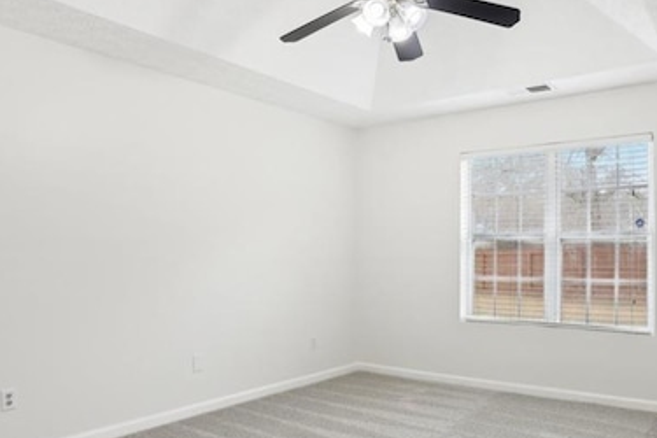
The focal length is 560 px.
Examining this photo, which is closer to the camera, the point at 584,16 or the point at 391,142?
the point at 584,16

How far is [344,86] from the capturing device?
4.88m

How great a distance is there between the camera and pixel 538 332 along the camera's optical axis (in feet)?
15.3

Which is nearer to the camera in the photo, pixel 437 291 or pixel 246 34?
pixel 246 34

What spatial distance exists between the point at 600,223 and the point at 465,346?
5.41 feet

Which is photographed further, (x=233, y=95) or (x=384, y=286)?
(x=384, y=286)

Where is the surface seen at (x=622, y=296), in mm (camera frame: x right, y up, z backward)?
(2397, -633, -4282)

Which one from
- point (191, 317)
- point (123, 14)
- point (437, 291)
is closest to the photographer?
point (123, 14)

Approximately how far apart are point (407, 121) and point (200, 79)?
2.09 metres

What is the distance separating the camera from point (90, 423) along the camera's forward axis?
12.7ft

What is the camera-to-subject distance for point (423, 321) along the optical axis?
540 centimetres

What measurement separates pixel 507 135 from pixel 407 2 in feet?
8.18

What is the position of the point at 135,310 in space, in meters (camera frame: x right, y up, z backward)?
(-1.34, -0.66, -4.16)

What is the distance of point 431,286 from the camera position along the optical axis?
535cm

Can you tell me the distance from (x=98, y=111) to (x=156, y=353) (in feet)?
5.67

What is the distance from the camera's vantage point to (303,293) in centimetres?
541

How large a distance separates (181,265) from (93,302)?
0.70 meters

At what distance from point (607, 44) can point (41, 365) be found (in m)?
4.27

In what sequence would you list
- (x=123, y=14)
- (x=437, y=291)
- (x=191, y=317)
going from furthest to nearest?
1. (x=437, y=291)
2. (x=191, y=317)
3. (x=123, y=14)

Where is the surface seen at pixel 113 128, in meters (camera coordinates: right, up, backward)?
(-1.44, 0.60, -4.09)

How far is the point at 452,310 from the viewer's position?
5203mm

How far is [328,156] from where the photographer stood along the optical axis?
5.72 meters

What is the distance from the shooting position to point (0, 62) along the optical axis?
3.60 metres
